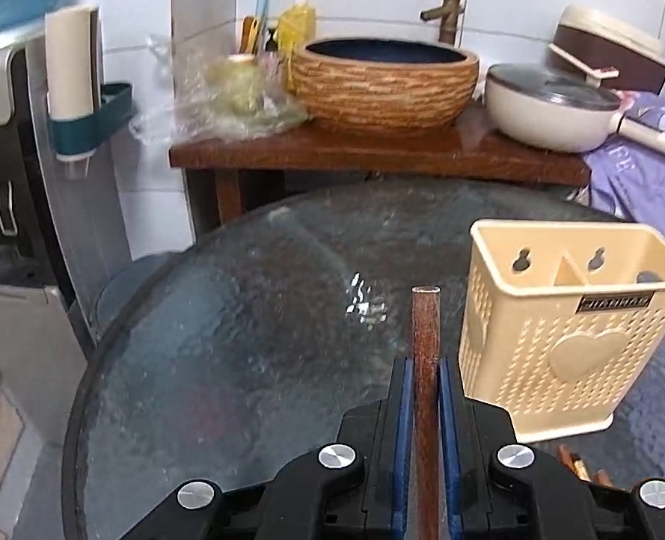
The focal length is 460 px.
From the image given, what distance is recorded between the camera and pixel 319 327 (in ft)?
1.407

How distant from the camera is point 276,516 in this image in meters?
0.067

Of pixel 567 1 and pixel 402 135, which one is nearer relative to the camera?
pixel 402 135

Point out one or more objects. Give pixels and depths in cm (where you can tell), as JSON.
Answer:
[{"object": "beige holder", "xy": [571, 345], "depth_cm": 24.5}, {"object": "glass table", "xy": [221, 345]}, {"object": "brown chopstick", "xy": [427, 419], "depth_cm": 11.5}]

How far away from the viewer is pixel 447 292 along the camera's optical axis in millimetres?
465

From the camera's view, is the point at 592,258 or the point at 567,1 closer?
the point at 592,258

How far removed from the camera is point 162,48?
29.21 inches

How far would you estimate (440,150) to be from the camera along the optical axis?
77.8cm

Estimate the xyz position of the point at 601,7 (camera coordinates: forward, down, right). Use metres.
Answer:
(0.932, -0.719, 0.692)

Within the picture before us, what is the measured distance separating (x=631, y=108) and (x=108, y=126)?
3.309 feet

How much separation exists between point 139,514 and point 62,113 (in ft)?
1.935

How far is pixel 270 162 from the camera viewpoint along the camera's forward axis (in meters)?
0.800

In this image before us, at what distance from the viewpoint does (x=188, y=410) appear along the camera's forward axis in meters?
0.350

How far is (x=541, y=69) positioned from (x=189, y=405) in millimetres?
921

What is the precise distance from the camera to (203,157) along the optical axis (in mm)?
802

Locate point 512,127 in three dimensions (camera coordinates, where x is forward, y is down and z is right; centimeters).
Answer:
(78.9, -27.1, 33.3)

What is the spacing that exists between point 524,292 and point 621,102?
776 mm
